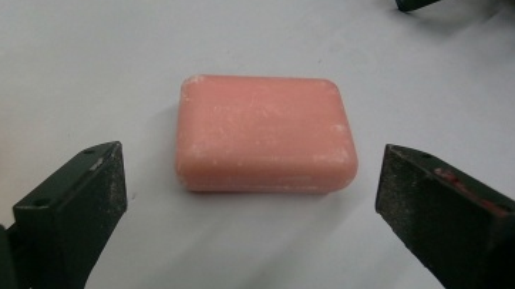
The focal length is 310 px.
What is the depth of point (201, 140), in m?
0.125
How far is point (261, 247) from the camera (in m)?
0.133
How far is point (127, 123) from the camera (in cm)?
16.4
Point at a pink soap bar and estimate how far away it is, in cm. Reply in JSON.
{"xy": [265, 137], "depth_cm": 12.7}
